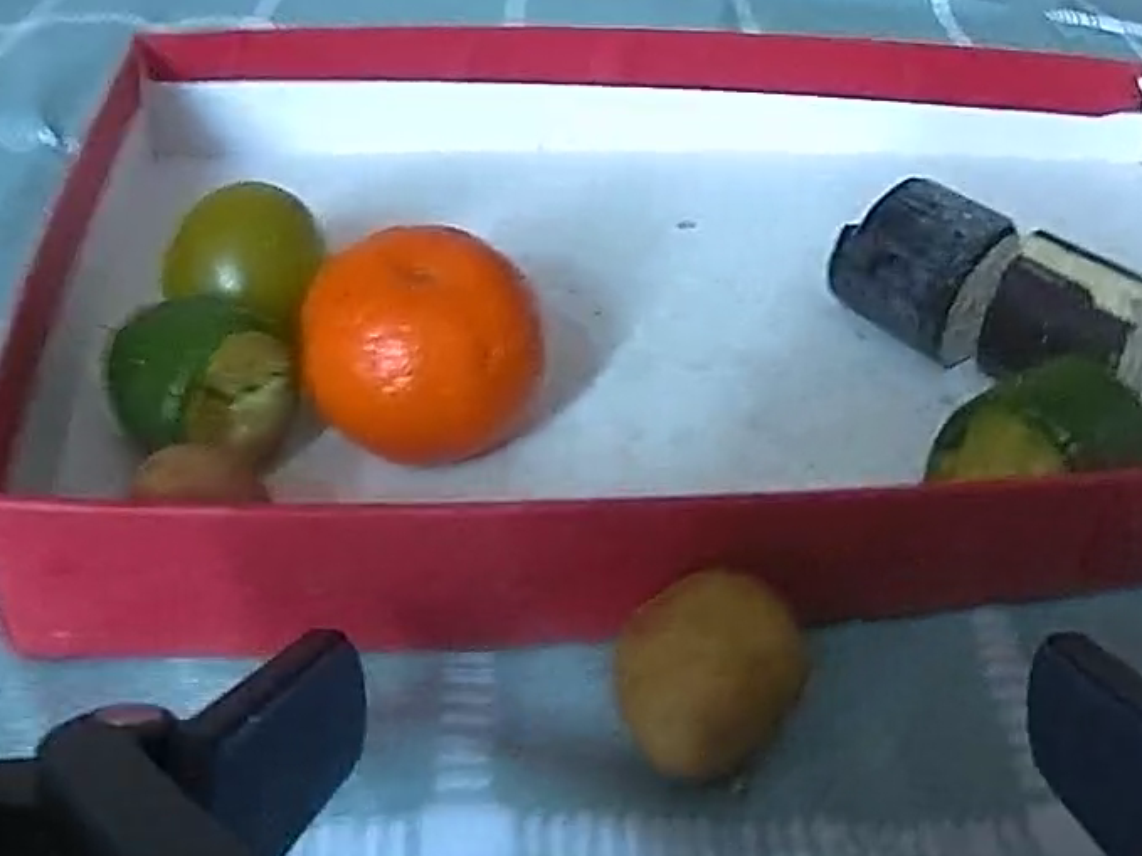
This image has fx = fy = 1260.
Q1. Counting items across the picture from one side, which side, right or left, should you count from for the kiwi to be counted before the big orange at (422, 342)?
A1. right

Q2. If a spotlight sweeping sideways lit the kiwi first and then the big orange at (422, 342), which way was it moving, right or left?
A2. left

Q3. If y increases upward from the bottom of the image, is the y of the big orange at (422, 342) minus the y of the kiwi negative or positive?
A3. positive

